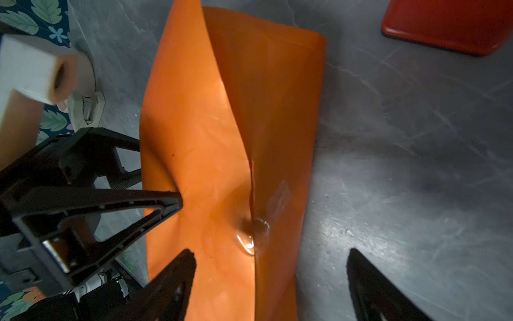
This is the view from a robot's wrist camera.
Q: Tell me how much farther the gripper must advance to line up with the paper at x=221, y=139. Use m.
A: 0.029 metres
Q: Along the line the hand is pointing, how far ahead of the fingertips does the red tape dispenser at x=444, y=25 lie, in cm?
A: 6.3 centimetres
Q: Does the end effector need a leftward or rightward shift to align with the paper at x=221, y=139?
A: Left
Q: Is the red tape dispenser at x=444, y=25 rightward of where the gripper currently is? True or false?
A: True
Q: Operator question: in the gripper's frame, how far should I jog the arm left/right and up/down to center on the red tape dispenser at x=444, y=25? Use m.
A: Right by 0.103 metres, then up by 0.105 metres
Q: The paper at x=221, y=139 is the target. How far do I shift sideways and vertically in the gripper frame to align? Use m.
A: Left by 0.024 metres, then up by 0.052 metres
